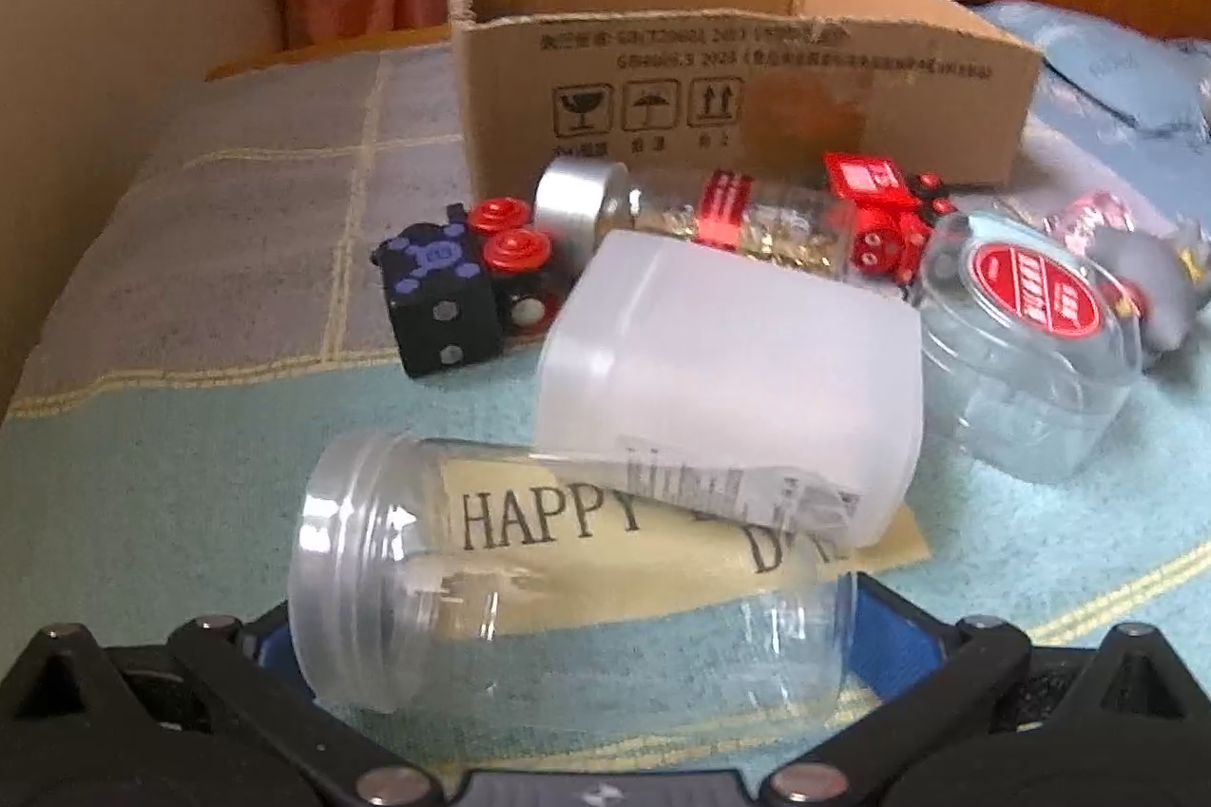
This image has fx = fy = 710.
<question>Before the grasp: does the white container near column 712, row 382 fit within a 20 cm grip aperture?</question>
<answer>yes</answer>
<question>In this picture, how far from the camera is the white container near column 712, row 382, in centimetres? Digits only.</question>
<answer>14.3</answer>
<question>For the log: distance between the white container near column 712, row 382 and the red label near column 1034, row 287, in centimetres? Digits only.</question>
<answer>11.1</answer>
